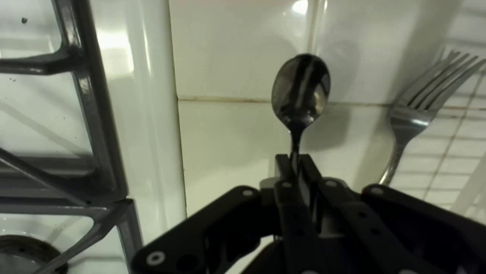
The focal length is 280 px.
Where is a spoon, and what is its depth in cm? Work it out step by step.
Location: (302, 87)
Opposite edges: (271, 101), (316, 120)
Apparent size = √((316 - 271)² + (120 - 101)²) = 49 px
Actual size ≈ 2.8 cm
Depth = focal length × actual size / apparent size = 280 × 2.8 / 49 = 16.0 cm
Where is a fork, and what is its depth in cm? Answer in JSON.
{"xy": [410, 120], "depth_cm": 18.1}
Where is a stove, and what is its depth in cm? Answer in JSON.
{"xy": [155, 125], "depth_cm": 19.0}
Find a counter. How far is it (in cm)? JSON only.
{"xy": [223, 148], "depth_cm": 19.8}
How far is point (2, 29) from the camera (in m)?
0.186
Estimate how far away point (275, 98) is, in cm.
16.2
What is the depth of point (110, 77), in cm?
17.4
